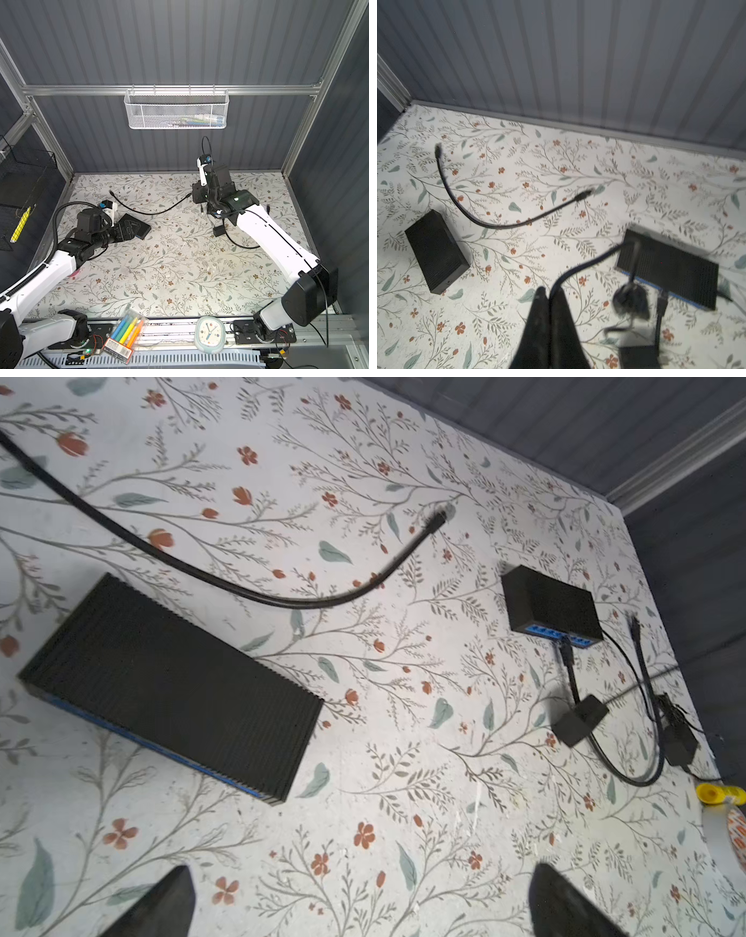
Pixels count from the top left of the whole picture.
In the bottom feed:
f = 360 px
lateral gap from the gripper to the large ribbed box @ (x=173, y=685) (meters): left by 0.099
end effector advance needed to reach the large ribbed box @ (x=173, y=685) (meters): 0.113
